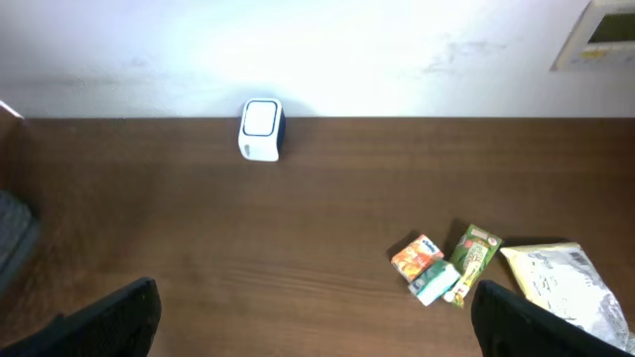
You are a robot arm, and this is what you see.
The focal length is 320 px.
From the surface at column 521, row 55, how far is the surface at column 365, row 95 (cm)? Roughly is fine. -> Around 31 centimeters.
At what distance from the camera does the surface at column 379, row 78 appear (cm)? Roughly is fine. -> It's about 69 centimeters away.
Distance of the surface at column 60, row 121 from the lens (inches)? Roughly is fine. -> 37 inches, roughly.
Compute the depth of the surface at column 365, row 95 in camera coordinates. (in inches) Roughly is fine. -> 29 inches or so.
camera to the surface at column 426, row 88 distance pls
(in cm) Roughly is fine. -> Roughly 70 centimeters.
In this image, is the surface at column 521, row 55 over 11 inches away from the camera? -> yes
